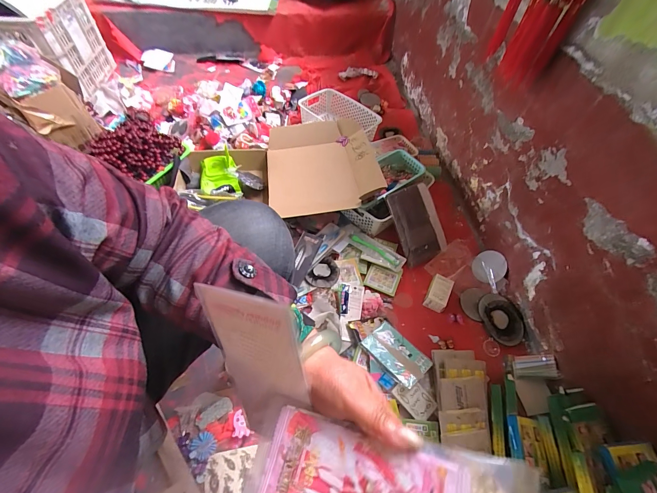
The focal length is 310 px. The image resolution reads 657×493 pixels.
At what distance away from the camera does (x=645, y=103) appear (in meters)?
0.498

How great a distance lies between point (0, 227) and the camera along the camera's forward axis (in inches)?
6.27

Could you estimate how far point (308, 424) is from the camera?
0.244 m

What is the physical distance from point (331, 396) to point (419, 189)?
0.797 m

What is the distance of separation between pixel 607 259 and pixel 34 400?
2.630 ft

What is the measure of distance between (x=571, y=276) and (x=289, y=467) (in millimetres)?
705

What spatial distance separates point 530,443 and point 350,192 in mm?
755

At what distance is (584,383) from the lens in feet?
2.171

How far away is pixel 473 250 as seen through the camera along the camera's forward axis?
953 millimetres

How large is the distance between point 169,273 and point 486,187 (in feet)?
2.934

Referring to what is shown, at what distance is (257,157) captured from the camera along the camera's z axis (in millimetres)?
1108

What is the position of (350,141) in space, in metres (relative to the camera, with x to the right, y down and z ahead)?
(0.074, -0.353, 1.053)

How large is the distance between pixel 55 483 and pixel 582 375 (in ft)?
2.839

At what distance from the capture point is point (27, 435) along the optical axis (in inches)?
6.64

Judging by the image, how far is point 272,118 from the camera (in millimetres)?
1230

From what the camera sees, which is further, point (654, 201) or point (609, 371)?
point (609, 371)

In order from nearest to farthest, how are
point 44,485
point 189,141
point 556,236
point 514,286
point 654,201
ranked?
1. point 44,485
2. point 654,201
3. point 556,236
4. point 514,286
5. point 189,141

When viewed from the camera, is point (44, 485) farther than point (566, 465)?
No

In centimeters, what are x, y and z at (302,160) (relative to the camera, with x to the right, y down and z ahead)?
(-9.0, -29.6, 108.0)

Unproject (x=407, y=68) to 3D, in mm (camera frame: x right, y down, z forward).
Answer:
(356, -798, 1398)

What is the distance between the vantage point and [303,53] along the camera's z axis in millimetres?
1615

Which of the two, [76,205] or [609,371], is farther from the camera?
[609,371]

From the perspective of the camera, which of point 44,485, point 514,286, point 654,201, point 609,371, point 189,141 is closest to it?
point 44,485
